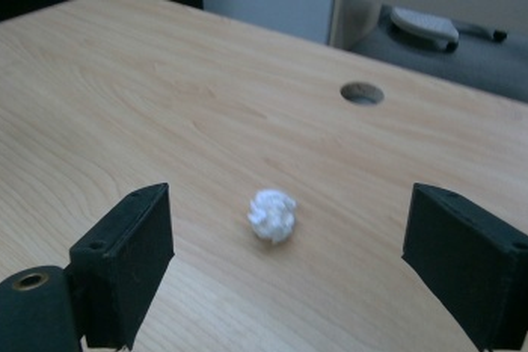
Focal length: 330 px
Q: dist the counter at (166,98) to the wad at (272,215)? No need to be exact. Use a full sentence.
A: The straight-line distance between the counter and the wad is 217 mm.
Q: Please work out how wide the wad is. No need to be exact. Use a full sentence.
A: To fit around the wad, the fingers should spread 34 mm.
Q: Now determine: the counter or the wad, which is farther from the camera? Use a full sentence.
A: In terms of distance to the camera, between the counter and the wad the larger belongs to the counter.
